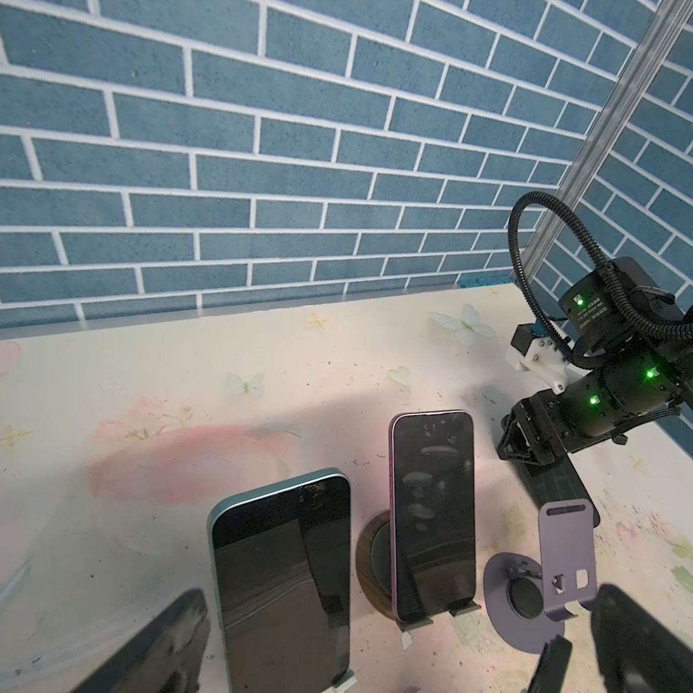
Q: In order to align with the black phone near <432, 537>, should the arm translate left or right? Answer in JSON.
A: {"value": "right"}
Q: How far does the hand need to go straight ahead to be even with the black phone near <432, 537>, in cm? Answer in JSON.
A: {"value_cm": 15}
